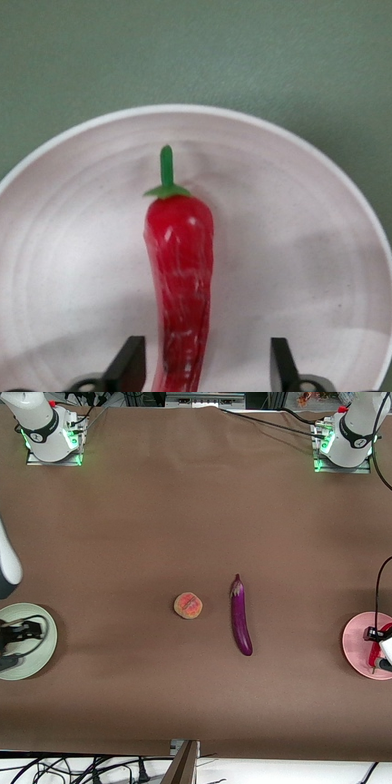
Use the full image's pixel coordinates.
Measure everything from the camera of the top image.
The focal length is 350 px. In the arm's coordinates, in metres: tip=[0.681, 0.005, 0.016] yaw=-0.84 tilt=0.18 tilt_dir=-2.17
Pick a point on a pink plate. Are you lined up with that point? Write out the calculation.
Pink plate: pixel (317, 273)
Spot straight below the gripper: (207, 354)
Gap right in the image ≈ 0.053 m
Gap up in the image ≈ 0.034 m
Image right, in the arm's axes = (cos(yaw), sin(yaw)) = (cos(-0.84), sin(-0.84)) = (0.667, -0.745)
Image up, in the arm's axes = (-sin(yaw), cos(yaw)) = (0.745, 0.667)
Move = gap right × image right + gap up × image up = 0.053 × (0.667, -0.745) + 0.034 × (0.745, 0.667) = (0.061, -0.017) m
Goal = tip + move = (0.681, 0.005) + (0.061, -0.017) = (0.742, -0.012) m
Length of the move = √(0.061² + (-0.017)²) = 0.063 m
Lined up (within 0.02 m)? 0.063 ≥ 0.02, so no
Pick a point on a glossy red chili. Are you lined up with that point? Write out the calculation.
Glossy red chili: pixel (179, 282)
Spot straight below the gripper: (207, 354)
Gap right in the image ≈ -0.011 m
Gap up in the image ≈ 0.040 m
Image right, in the arm's axes = (cos(yaw), sin(yaw)) = (cos(-0.84), sin(-0.84)) = (0.667, -0.745)
Image up, in the arm's axes = (-sin(yaw), cos(yaw)) = (0.745, 0.667)
Move = gap right × image right + gap up × image up = -0.011 × (0.667, -0.745) + 0.040 × (0.745, 0.667) = (0.022, 0.035) m
Goal = tip + move = (0.681, 0.005) + (0.022, 0.035) = (0.703, 0.040) m
Length of the move = √(0.022² + 0.035²) = 0.041 m
Lined up (within 0.02 m)? 0.041 ≥ 0.02, so no
